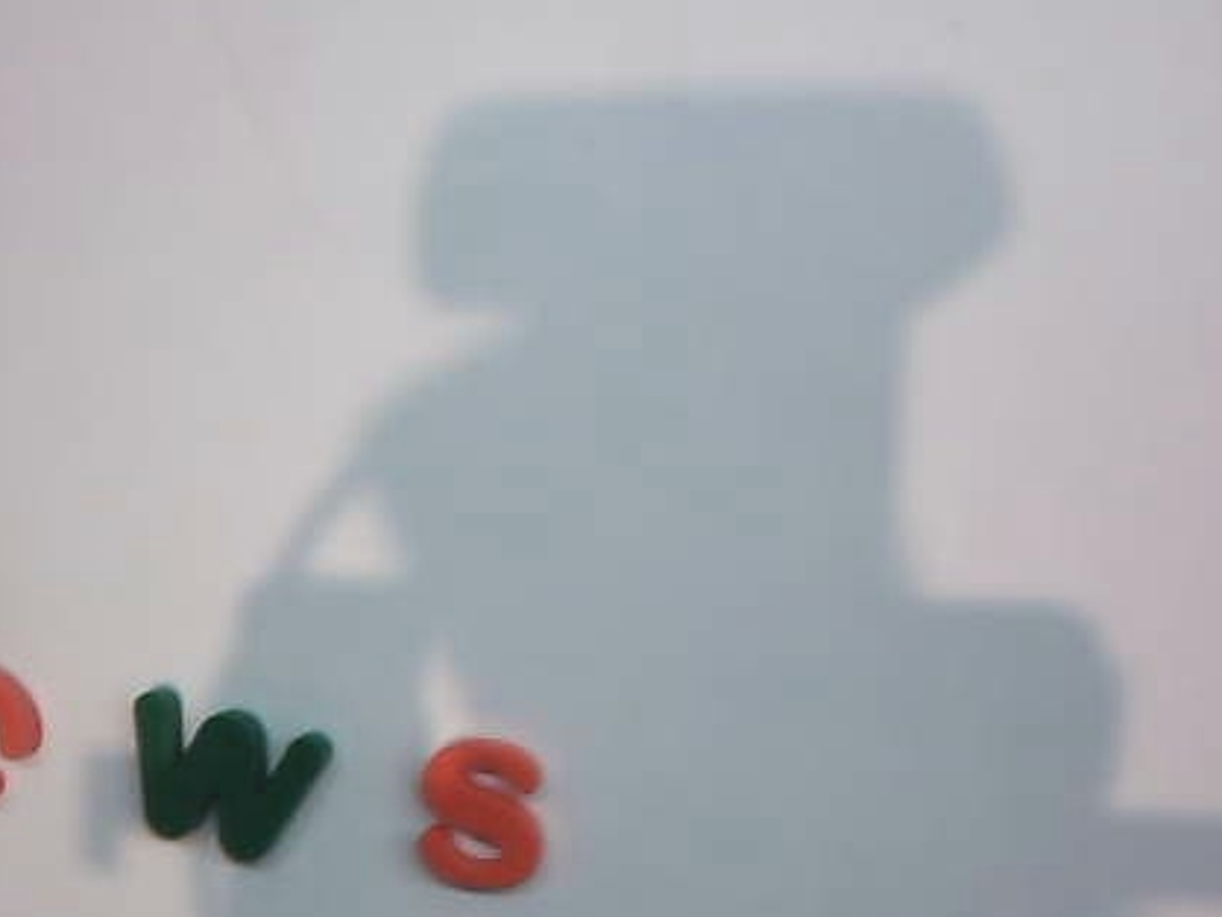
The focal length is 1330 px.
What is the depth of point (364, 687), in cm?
21.6
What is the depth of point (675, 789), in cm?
21.0
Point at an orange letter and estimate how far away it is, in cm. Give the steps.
Pixel: (470, 807)
Endpoints: (479, 739), (479, 889)
Apparent size = 889 - 739 = 150 px
Real size ≈ 2.4 cm
Depth = focal length * real size / apparent size = 1330 * 2.4 / 150 = 21.3 cm
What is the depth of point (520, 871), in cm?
21.1
